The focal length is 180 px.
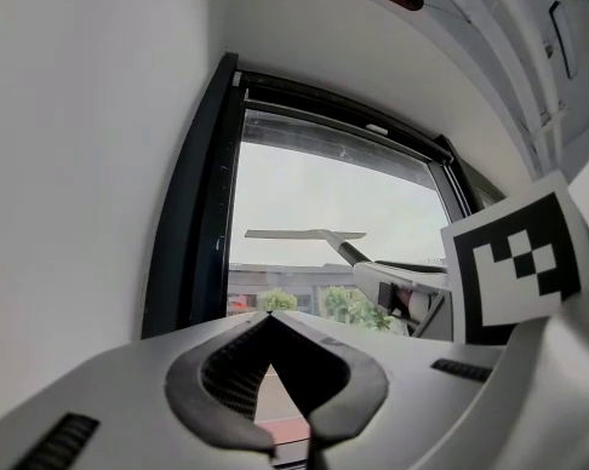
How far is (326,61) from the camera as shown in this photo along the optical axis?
398 millimetres

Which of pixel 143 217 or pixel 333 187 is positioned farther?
pixel 333 187

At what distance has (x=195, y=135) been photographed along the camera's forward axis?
0.22 meters

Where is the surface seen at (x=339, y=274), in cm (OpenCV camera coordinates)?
(10.2, 8.8, 40.6)

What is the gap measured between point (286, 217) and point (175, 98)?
0.991 feet

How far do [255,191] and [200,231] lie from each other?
0.685 ft

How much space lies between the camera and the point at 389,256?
0.49m

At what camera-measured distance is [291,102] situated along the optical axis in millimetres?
389

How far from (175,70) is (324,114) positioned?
382 mm

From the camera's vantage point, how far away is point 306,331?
0.09 m

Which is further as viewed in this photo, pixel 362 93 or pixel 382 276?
pixel 362 93

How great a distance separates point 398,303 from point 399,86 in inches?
27.22

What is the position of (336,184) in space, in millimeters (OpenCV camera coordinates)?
(115, -135, 485)

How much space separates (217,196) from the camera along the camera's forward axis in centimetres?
23.0

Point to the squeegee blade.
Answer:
(286,235)

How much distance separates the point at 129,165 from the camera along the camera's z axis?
0.348ft

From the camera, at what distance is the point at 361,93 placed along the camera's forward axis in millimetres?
504

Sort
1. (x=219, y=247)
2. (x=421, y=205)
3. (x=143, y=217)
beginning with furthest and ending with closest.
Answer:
(x=421, y=205)
(x=219, y=247)
(x=143, y=217)
